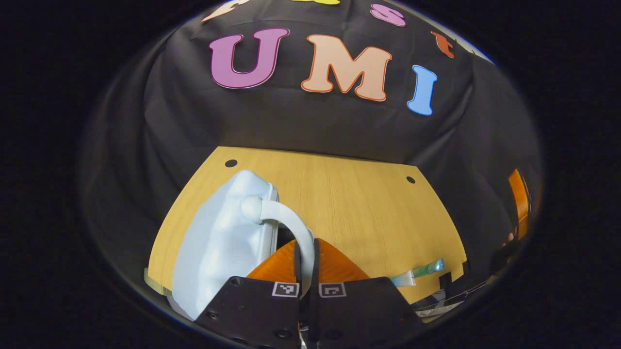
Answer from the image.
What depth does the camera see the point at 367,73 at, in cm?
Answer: Close to 42.9 cm.
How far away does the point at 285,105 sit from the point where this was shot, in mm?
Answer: About 533 mm from the camera.
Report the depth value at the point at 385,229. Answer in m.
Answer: Maybe 0.444 m.
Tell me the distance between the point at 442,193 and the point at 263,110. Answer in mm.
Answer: About 1181 mm, straight-line.
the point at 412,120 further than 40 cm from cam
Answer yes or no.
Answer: Yes
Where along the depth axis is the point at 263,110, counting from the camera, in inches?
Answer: About 21.3 in from the camera.
